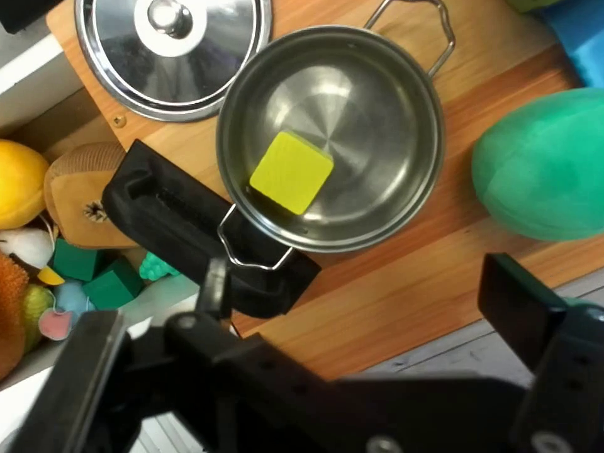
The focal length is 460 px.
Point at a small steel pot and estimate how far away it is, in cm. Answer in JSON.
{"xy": [380, 145], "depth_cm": 24.5}
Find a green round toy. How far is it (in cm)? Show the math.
Pixel: (569, 164)
Opposite edges: (553, 93), (583, 238)
Apparent span = √((583 - 553)² + (238 - 93)²) = 148 px
Physical span ≈ 6.6 cm
Depth = focal length × physical span / apparent span = 460 × 6.6 / 148 = 20.5 cm
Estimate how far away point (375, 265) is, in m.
0.27
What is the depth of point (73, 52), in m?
0.25
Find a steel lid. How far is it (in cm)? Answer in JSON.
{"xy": [204, 70], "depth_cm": 24.5}
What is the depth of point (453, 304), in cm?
27.2
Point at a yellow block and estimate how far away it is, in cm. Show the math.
Pixel: (292, 173)
Opposite edges: (273, 200), (310, 143)
Apparent span = √((310 - 273)² + (200 - 143)²) = 68 px
Physical span ≈ 3.4 cm
Depth = focal length × physical span / apparent span = 460 × 3.4 / 68 = 23.0 cm
